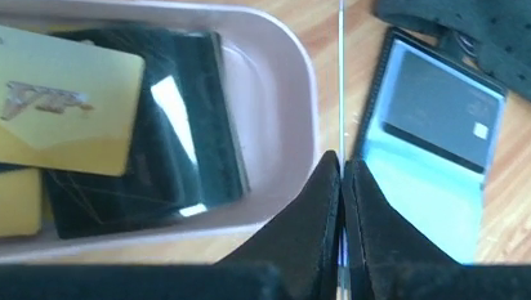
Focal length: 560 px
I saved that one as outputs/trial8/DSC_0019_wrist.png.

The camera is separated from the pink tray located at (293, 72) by 277 millimetres.
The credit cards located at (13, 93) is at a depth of 239 millimetres.
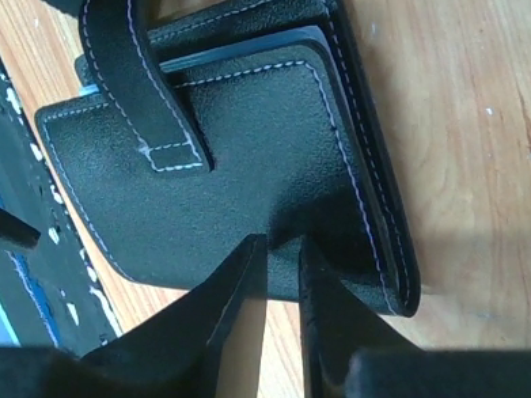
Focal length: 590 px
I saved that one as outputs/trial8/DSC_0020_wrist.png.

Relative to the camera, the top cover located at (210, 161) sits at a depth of 148 millimetres.
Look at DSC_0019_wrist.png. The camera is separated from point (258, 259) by 83 millimetres.
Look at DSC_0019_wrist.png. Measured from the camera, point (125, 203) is 257 millimetres away.
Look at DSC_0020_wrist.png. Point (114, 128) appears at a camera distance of 162 millimetres.
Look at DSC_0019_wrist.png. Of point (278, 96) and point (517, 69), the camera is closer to point (278, 96).
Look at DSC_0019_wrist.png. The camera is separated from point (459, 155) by 347 millimetres.
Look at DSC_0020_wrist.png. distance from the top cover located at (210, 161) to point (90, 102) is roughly 42 millimetres
